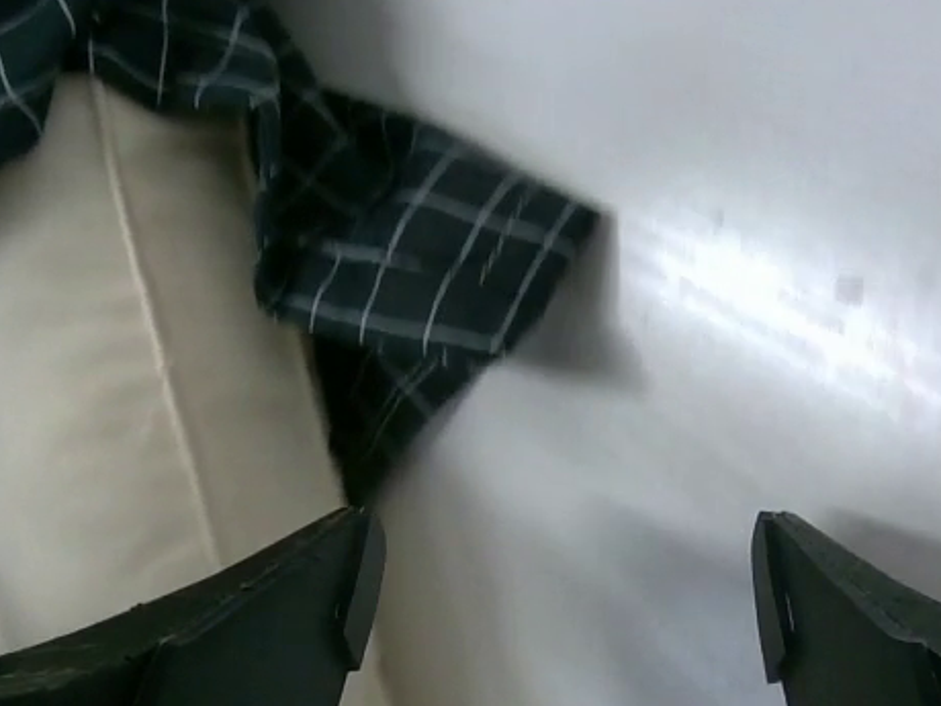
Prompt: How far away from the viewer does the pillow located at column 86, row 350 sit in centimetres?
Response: 18.7

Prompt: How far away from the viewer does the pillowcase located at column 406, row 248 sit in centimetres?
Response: 18.9

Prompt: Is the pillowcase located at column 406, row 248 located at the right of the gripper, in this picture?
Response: nope

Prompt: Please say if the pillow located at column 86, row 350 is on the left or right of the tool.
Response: left

